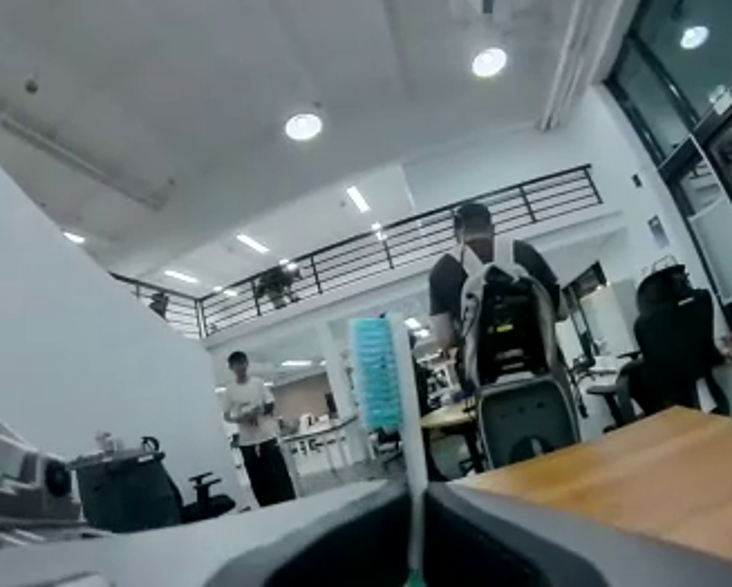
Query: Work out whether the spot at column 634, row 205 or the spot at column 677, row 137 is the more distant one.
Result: The spot at column 634, row 205.
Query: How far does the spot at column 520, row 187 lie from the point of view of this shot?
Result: 5.24m.
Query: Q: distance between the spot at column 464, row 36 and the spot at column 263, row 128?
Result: 3.52m.
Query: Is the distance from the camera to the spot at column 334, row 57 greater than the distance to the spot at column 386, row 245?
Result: No.
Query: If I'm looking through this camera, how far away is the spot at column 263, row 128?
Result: 5.38m.
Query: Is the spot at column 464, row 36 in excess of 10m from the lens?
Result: No.
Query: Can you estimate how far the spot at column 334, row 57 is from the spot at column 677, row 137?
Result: 4.95m.
